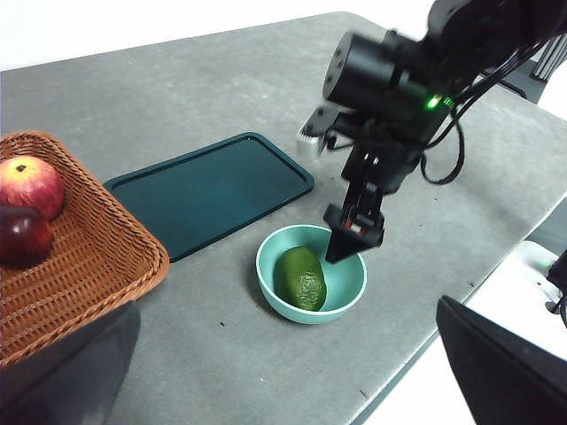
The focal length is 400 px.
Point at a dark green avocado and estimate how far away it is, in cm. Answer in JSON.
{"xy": [301, 277], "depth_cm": 42.7}
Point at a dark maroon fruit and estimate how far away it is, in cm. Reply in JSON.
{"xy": [19, 238], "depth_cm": 39.5}
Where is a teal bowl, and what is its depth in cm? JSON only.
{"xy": [356, 282], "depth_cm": 44.0}
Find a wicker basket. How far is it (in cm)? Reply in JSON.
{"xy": [98, 257], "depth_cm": 45.0}
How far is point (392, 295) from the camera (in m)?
0.490
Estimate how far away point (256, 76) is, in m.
0.836
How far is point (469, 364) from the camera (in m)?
0.102
